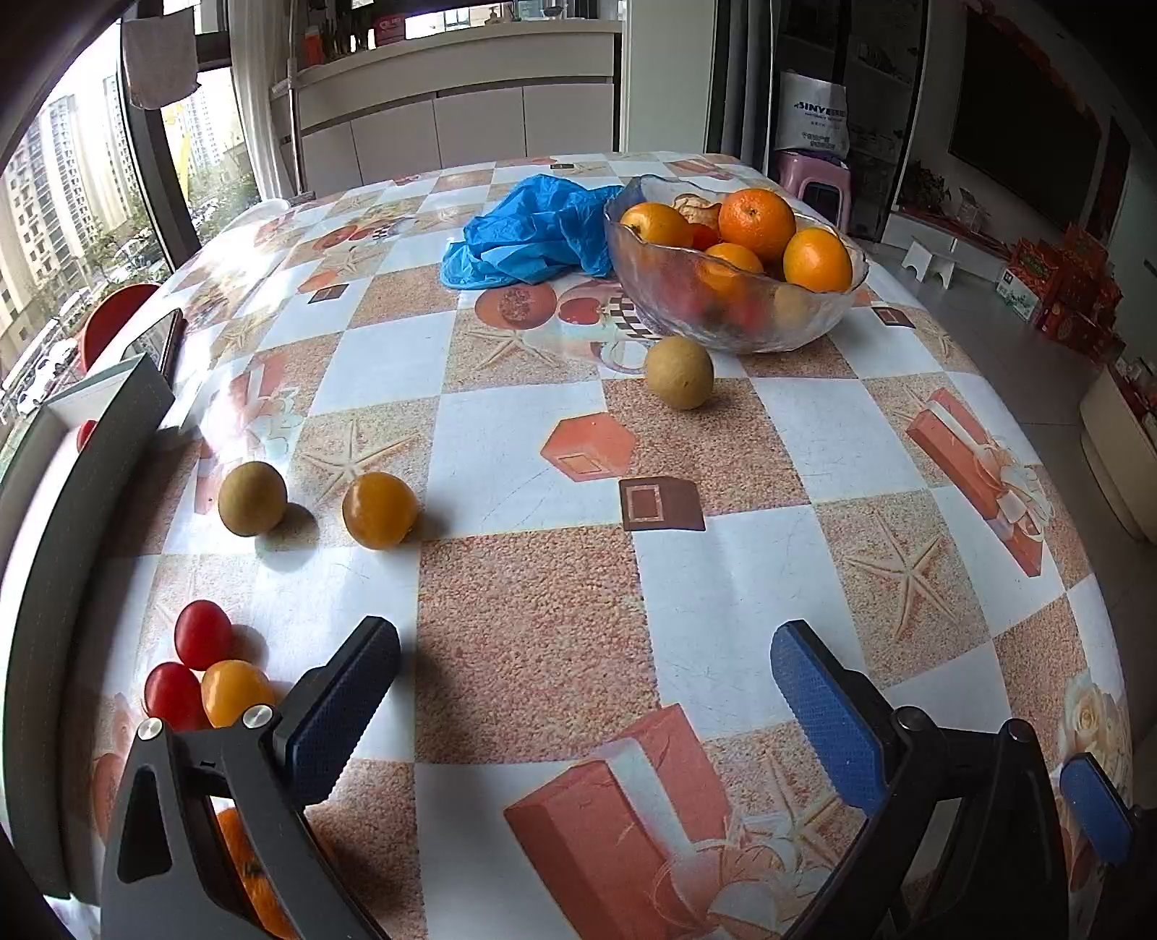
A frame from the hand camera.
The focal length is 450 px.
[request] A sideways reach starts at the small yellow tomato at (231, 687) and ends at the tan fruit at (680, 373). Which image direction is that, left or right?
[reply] right
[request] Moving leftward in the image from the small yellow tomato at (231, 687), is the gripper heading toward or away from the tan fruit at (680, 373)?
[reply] away from
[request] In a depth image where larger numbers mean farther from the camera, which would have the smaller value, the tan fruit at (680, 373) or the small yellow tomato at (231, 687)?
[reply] the small yellow tomato
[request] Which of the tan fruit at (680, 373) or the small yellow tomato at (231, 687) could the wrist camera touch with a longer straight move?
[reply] the tan fruit
